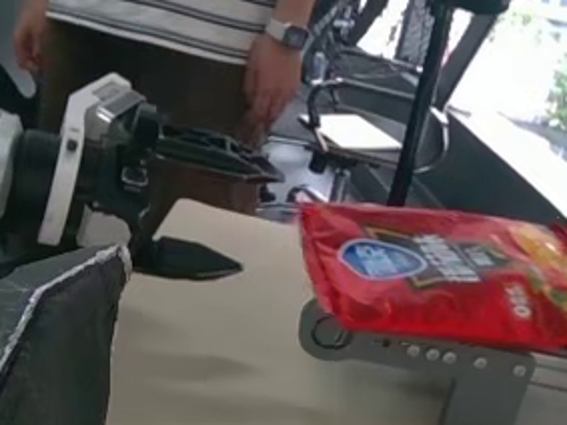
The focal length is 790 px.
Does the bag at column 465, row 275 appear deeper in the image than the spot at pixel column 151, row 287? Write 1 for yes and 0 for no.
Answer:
0
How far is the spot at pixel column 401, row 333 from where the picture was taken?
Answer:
41.9 cm
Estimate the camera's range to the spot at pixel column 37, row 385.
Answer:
7.4 cm
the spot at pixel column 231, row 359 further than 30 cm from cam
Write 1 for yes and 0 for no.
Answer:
1
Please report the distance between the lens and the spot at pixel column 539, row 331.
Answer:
43.4 cm
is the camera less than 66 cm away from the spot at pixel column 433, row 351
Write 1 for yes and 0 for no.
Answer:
1
